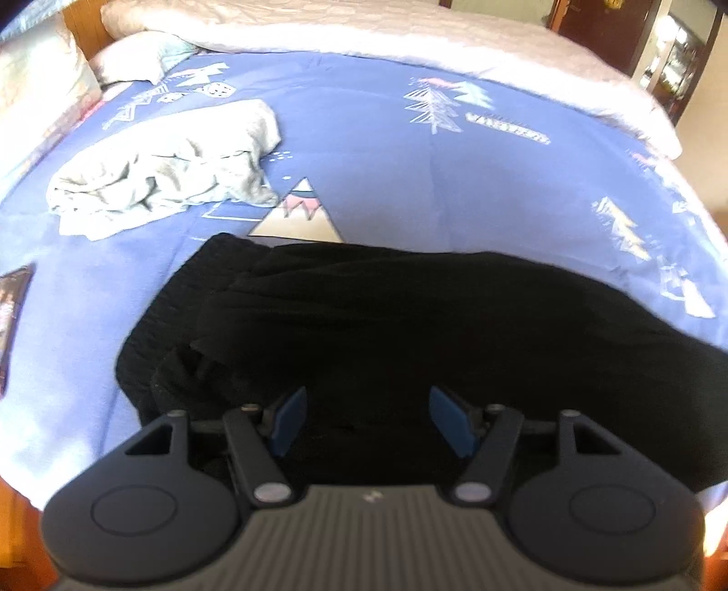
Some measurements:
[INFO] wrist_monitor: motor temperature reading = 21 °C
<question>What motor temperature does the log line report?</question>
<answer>The log line reports a motor temperature of 21 °C.</answer>
<question>Is the spot at [132, 125] nearer to the point the photo was taken from than the black pants @ [410, 328]?</question>
<answer>no</answer>
<question>Tell me the distance from the viewpoint to the spot at [254, 454].</question>
<answer>approximately 7.1 cm</answer>
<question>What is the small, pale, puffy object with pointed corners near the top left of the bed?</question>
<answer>It is a small pillow.</answer>
<question>What's the depth of the spot at [111, 246] in this frame?</question>
<answer>approximately 24.8 cm</answer>
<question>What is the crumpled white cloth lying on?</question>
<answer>The crumpled white cloth is lying on a blue patterned bed sheet.</answer>
<question>As seen in the photo, which lies farther from the camera: the spot at [182, 216] or the spot at [571, 202]?</question>
<answer>the spot at [571, 202]</answer>
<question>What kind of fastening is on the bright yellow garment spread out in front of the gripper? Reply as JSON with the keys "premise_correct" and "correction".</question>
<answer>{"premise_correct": false, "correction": "The garment spread out in front of the gripper is black, not bright yellow."}</answer>
